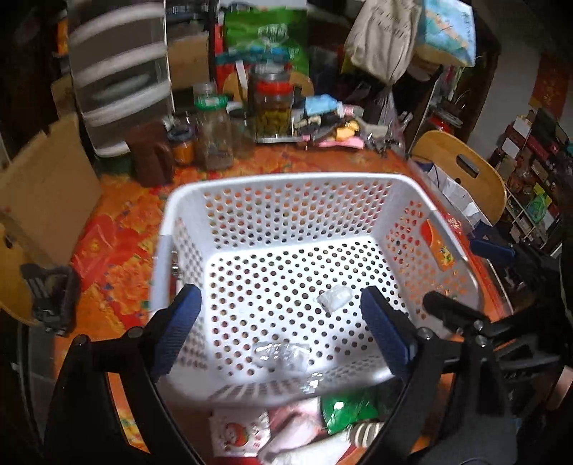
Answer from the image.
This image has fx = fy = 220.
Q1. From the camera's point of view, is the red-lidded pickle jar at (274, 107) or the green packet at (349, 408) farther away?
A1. The red-lidded pickle jar is the more distant one.

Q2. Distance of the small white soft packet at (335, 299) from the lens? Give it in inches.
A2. Its depth is about 9.7 inches.

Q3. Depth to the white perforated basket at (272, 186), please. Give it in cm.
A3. Approximately 24.3 centimeters.

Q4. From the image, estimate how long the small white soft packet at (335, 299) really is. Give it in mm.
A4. I make the small white soft packet at (335, 299) about 42 millimeters.

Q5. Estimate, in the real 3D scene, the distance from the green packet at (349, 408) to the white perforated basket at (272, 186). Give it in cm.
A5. Somewhere around 27.1 centimeters.

